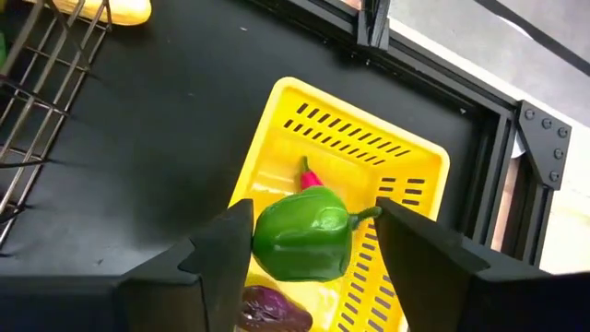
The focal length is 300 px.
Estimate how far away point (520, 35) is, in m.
1.486
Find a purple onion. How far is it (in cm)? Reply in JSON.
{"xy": [269, 314], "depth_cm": 18.9}
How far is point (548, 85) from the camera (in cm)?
150.8
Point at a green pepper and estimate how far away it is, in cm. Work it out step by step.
Position in the image: (306, 225)
Endpoints: (259, 217), (350, 252)
Size in pixels = sqrt((350 - 259)^2 + (252 - 217)^2) = 97 px
Actual size ≈ 3.4 cm
Distance = focal length * actual size / size in pixels = 300 * 3.4 / 97 = 10.5 cm
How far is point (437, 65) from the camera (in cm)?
23.9
